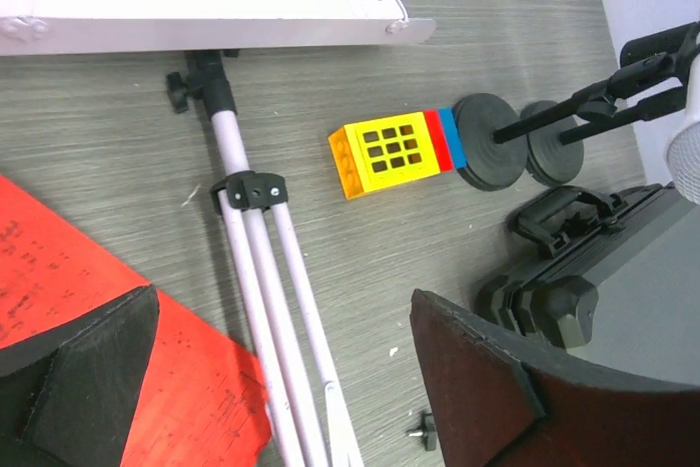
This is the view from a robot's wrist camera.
(1) Mirror the photo across its vertical centre line. From the white microphone, which way is the yellow block at pixel (386, 144) now, right or left?
Solution: right
(2) Does a push to the right in the image carry the yellow block at pixel (386, 144) away from or toward the white microphone?
Solution: toward
(3) Would the yellow block at pixel (386, 144) need a longer hook than the white microphone to pull it in to the camera?
Solution: yes
(4) Someone ordered these by distance from the lens, farthest first: the yellow block at pixel (386, 144), then the white microphone. Is that correct or wrong?
Solution: correct
